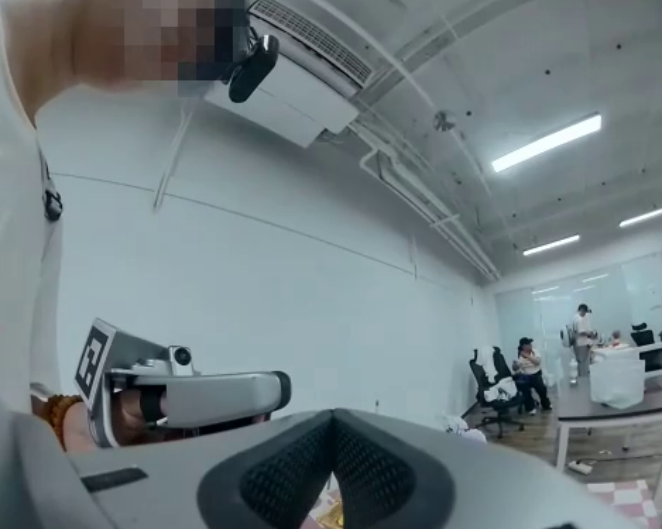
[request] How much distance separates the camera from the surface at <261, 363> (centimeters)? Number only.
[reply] 108
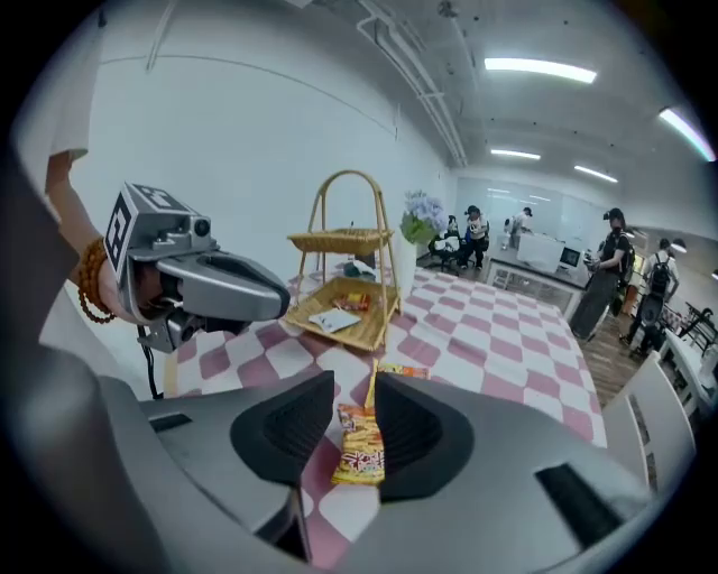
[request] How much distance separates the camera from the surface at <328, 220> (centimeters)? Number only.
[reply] 140
